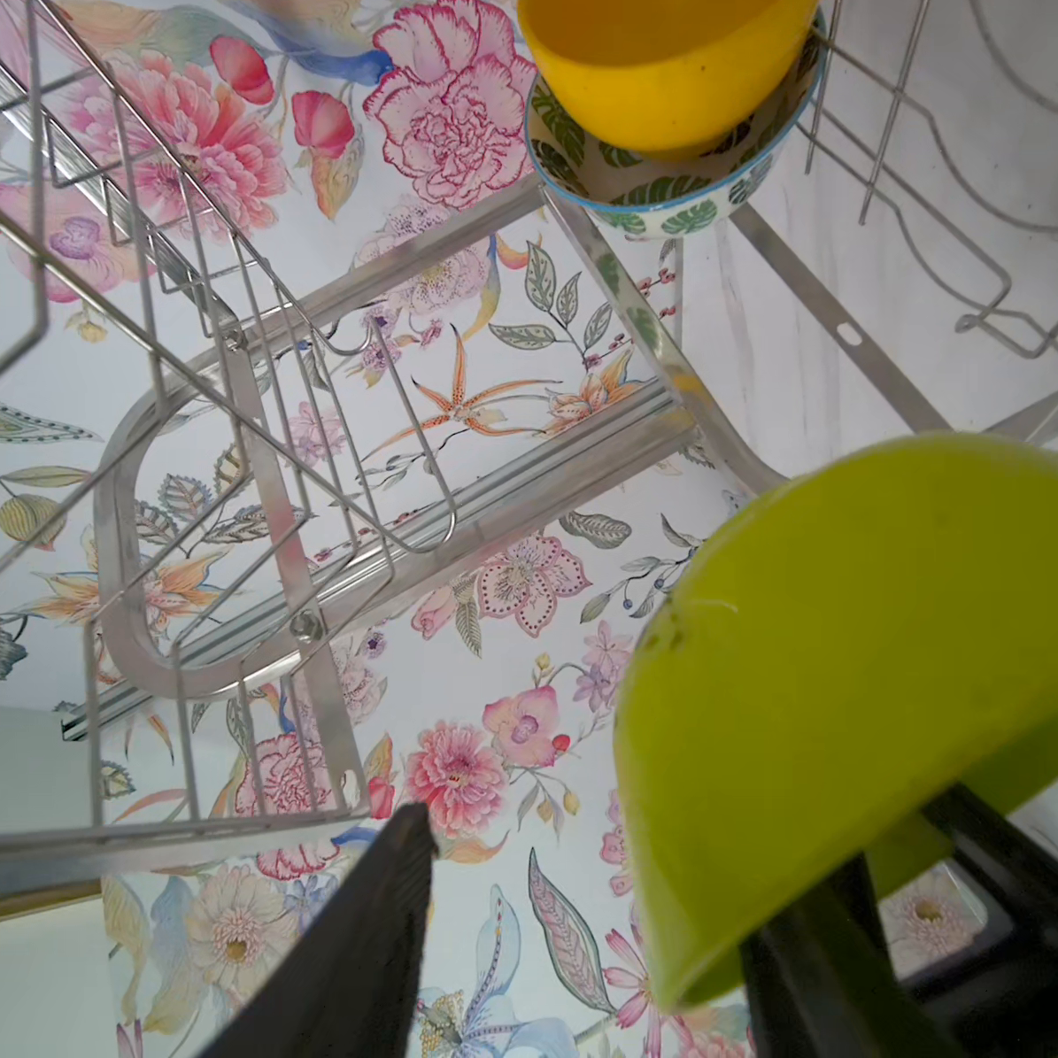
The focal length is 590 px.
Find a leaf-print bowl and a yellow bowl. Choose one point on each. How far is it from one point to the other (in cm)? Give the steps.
Leaf-print bowl: pixel (650, 196), depth ≈ 22.8 cm
Yellow bowl: pixel (656, 67), depth ≈ 19.0 cm
Offset in the image plane ≈ 2.0 cm
Depth offset = 22.8 - 19.0 = 3.8 cm
Distance = √(offset in the image plane² + depth offset²) = √(2.0² + 3.8²) = 4.3 cm
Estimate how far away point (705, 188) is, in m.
0.22
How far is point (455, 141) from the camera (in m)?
0.46
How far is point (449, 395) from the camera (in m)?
0.67
